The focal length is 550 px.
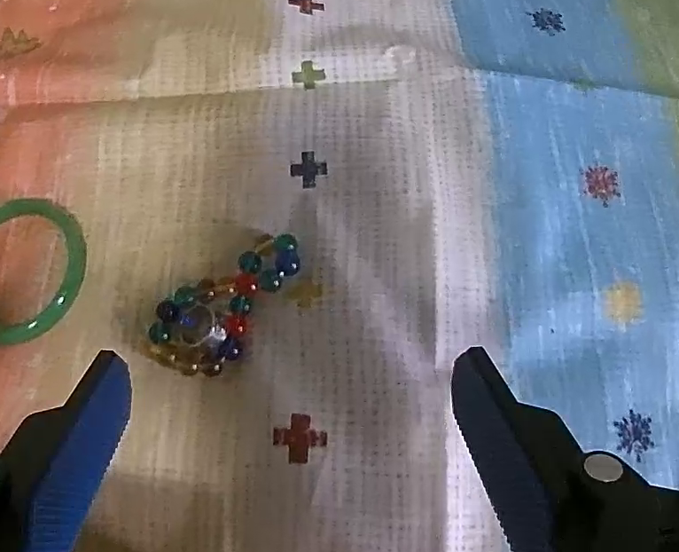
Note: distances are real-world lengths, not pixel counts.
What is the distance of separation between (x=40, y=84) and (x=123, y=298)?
14.0 centimetres

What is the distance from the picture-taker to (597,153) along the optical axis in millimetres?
239

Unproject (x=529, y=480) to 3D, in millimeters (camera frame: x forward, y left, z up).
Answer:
(80, -31, -33)

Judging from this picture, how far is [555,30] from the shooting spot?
27.1 cm

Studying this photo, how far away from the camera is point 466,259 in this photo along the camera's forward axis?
0.716 ft

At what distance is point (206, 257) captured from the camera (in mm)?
220

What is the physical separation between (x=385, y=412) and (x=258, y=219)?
0.308 ft

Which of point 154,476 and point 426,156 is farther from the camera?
point 426,156

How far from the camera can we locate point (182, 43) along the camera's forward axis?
0.26 metres

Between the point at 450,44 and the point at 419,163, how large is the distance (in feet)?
0.27

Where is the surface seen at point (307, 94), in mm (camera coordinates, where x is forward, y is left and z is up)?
(246, 15, 85)

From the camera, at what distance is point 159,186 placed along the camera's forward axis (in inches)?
9.13

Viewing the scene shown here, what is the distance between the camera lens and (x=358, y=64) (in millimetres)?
252

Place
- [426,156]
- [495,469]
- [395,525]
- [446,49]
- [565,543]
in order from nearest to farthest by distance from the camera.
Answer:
[565,543] → [495,469] → [395,525] → [426,156] → [446,49]

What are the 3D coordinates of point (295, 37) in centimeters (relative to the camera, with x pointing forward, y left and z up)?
(26.0, 2.1, 12.2)

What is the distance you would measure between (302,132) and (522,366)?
0.14m

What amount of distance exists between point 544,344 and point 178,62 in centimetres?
21.9

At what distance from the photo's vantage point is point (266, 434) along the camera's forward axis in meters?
0.19

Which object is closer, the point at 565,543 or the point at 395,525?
the point at 565,543

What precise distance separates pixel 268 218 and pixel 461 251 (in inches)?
3.19

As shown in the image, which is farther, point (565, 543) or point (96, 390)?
point (96, 390)

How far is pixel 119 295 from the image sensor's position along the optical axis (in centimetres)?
21.3

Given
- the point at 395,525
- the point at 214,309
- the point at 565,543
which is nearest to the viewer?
the point at 565,543
